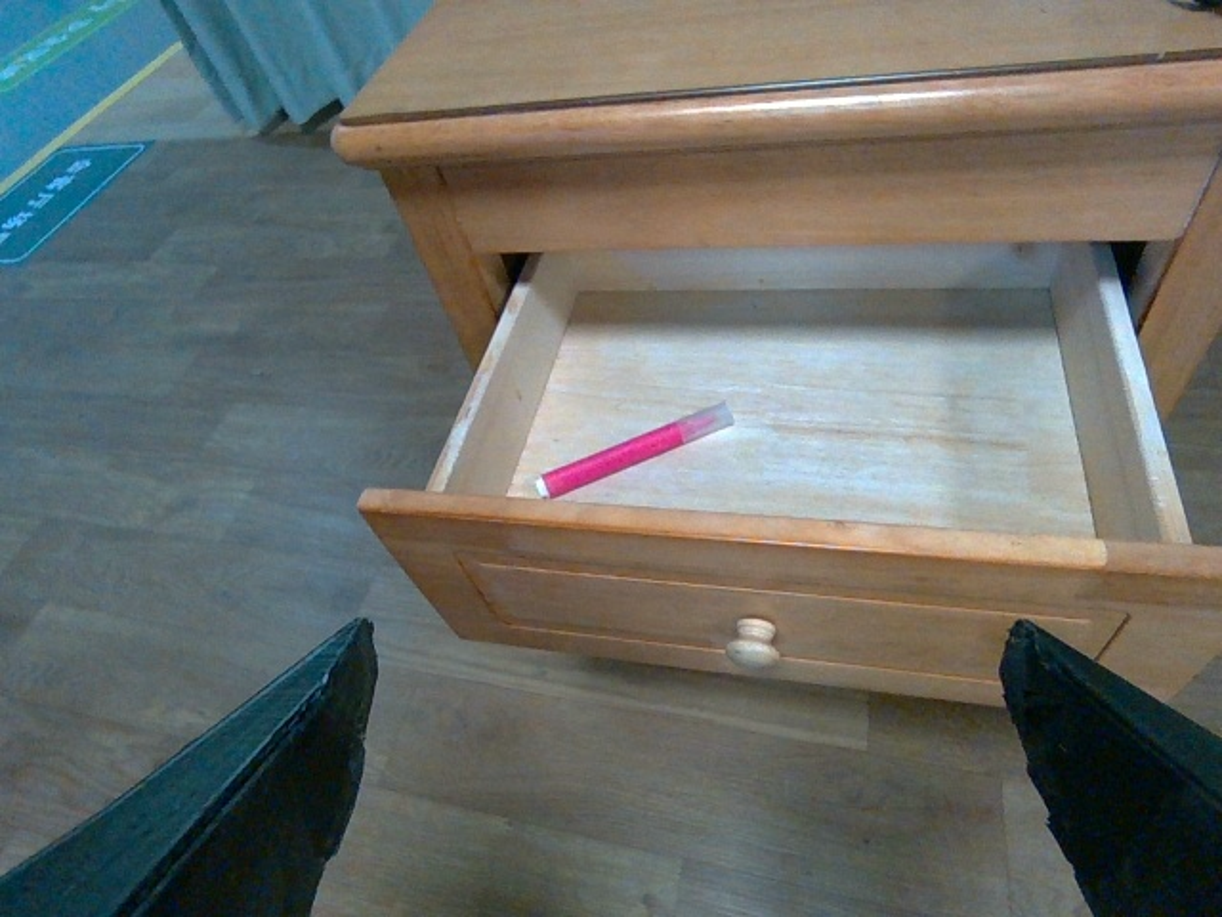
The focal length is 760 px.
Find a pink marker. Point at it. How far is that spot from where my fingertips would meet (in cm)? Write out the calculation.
Where the fingertips would meet: at (671, 638), depth ~ 10.0 cm
Pink marker: at (631, 453), depth ~ 47.3 cm
Forward = object depth - fingertip depth = 47.3 - 10.0 = 37.3 cm
Right of the fingertips ~ 0.4 cm
Down from the fingertips ~ -3.1 cm
Straight-line distance = sqrt(forward**2 + right**2 + down**2) = sqrt(37.3**2 + 0.4**2 + (-3.1)**2) = 37.4 cm
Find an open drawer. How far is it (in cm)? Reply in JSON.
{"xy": [764, 595], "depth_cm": 33.8}
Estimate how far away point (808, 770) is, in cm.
62.6
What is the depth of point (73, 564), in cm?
93.8
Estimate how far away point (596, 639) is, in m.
0.418
